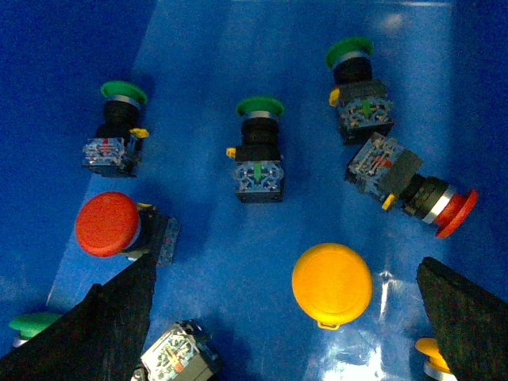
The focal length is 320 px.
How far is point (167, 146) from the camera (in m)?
0.260
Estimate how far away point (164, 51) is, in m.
0.297
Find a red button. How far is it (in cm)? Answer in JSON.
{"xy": [106, 224], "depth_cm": 17.3}
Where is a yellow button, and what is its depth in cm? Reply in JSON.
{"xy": [332, 282], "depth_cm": 14.2}
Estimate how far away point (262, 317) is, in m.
0.208
